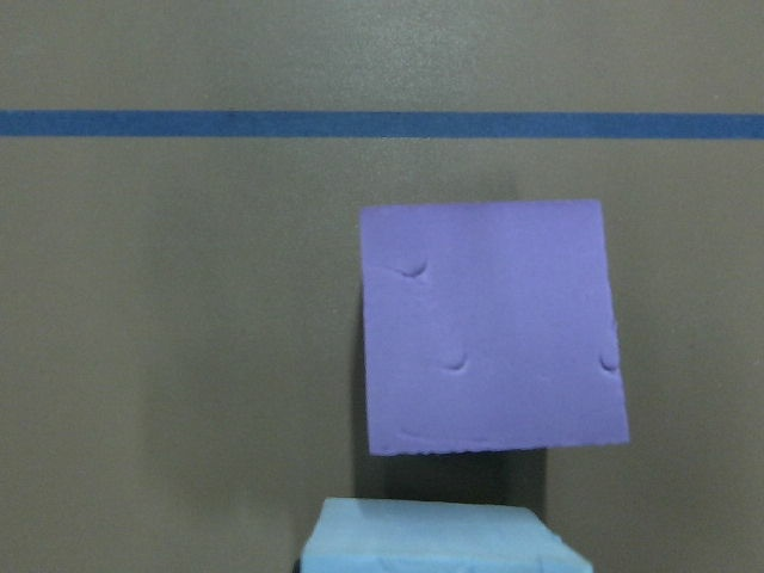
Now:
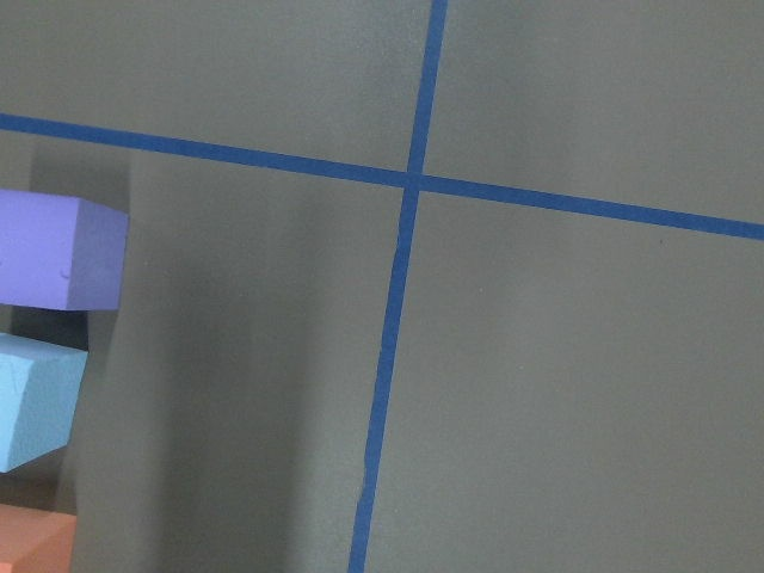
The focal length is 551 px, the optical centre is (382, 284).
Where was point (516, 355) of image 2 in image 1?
out of view
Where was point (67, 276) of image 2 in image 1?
[613, 365]
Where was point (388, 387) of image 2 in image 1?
out of view
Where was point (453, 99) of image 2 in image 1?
out of view
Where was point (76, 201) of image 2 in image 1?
[597, 207]
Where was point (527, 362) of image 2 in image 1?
out of view
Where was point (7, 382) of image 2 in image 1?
out of view
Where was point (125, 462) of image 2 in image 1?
out of view
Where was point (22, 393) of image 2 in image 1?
out of view
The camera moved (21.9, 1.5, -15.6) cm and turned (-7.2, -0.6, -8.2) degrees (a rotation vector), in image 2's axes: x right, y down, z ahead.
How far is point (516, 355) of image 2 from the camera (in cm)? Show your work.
In image 1: out of view, so can't triangulate
Depth by eye ≈ 35.4 cm
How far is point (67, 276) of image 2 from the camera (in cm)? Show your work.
In image 1: (613, 365)
Lens distortion: small
Without the rotation = (613, 365) rotated by (7.2, 0.6, 8.2) degrees = (608, 328)
Shift in x = 608 − 67 = 541 px
Pixels from centre = 608 − 382 = 226 px
Depth = (focal length × move right − pixels from centre × move ahead) / shift = (551 × 21.9 − 226 × (-15.6)) / 541 = (12066.9 − (-3525.6)) / 541 = 15592.5 / 541 = 28.8 cm
